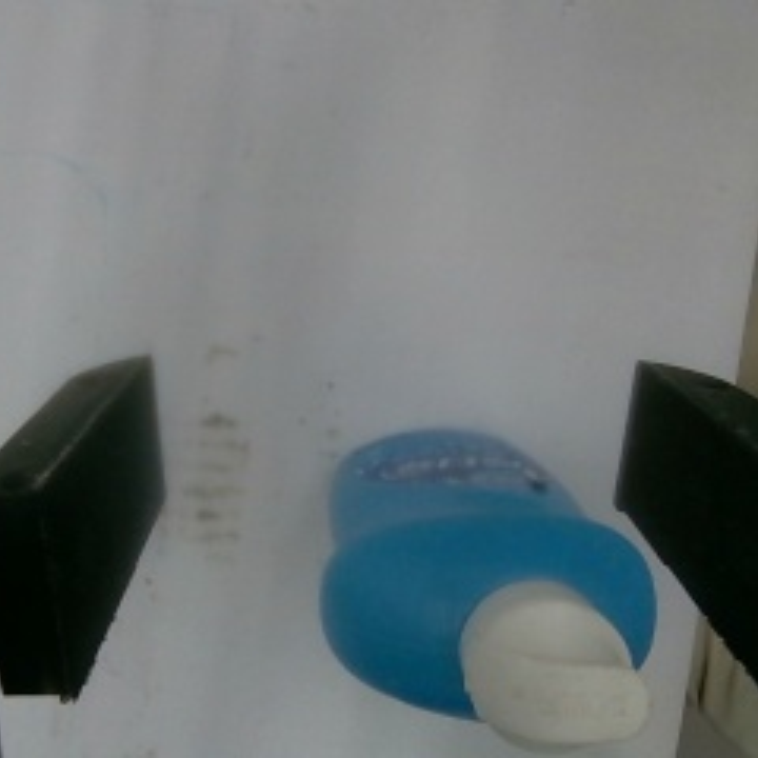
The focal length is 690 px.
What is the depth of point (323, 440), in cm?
32.6
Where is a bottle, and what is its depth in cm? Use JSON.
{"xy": [491, 598], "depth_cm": 14.9}
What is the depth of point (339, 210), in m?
0.319
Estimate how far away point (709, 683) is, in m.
0.444
